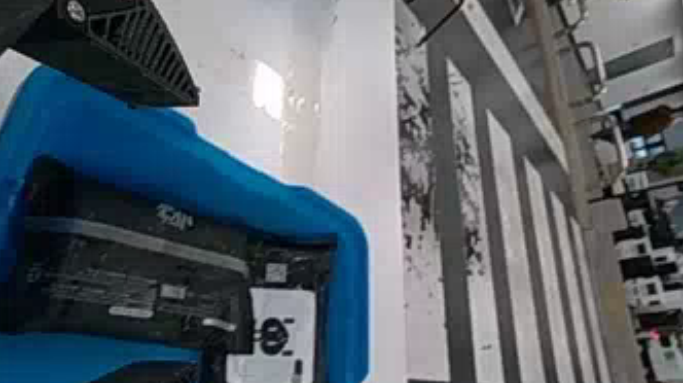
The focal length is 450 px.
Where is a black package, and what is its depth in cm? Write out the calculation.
Location: (130, 270)
Opposite edges: (17, 244), (245, 264)
Apparent size = √((245 - 17)² + (264 - 244)²) = 229 px
True size ≈ 12.7 cm
Distance = focal length × true size / apparent size = 450 × 12.7 / 229 = 25.0 cm
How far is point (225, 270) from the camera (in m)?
0.30
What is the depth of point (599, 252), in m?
6.45
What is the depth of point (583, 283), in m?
5.34
